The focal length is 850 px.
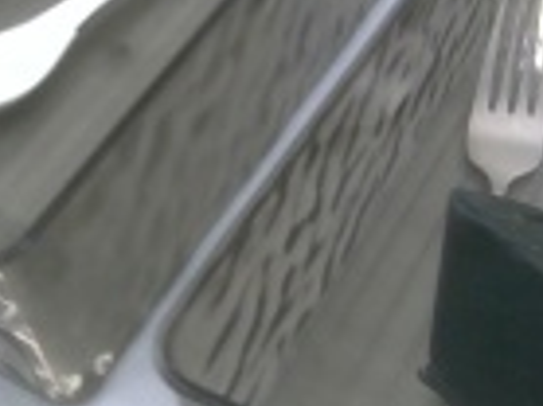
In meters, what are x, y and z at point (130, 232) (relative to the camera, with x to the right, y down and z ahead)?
(-0.037, 0.008, 0.219)

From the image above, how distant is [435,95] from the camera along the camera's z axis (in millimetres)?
283

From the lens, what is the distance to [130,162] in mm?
205

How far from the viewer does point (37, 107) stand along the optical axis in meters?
0.305

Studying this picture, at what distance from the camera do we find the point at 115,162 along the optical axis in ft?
0.652

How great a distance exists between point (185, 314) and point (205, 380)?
2.7 cm

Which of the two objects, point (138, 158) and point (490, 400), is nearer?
point (490, 400)

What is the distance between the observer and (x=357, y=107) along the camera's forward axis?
21.5 centimetres

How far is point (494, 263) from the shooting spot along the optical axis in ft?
0.309

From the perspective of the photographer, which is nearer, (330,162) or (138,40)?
(330,162)

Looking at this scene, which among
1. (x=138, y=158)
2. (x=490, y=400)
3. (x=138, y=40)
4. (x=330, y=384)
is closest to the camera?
(x=490, y=400)

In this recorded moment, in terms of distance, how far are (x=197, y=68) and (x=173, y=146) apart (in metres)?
0.021

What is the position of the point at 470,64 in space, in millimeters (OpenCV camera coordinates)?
(66, -48, 306)

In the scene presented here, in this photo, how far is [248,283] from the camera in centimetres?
19.1

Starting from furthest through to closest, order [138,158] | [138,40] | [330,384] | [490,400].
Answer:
[138,40] → [330,384] → [138,158] → [490,400]

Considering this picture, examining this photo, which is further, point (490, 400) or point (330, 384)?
point (330, 384)

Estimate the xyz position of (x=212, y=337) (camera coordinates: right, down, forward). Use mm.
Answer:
(-13, 29, 183)

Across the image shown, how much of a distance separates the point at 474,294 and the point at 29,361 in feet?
0.476

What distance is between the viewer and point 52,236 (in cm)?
18.5

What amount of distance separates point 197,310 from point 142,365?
79 mm

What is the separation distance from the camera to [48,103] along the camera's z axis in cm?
30.6

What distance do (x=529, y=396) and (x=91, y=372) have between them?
0.530 feet
